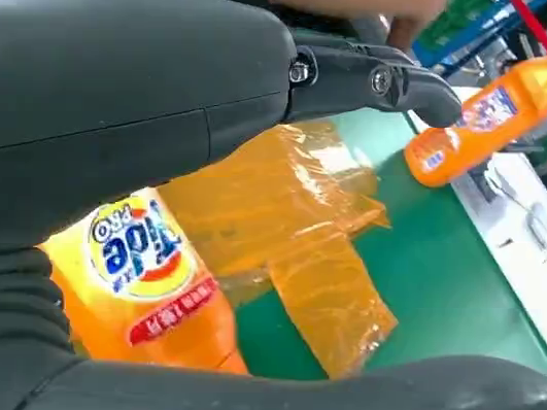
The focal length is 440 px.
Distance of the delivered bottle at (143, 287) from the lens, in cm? 25.8 cm
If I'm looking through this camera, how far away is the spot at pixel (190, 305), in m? 0.268 m
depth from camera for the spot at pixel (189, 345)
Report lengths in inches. 10.2 in
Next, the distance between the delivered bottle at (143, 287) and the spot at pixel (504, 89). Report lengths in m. 0.540 m
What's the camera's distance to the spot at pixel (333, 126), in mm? 621 mm
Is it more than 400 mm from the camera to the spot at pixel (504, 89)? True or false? true
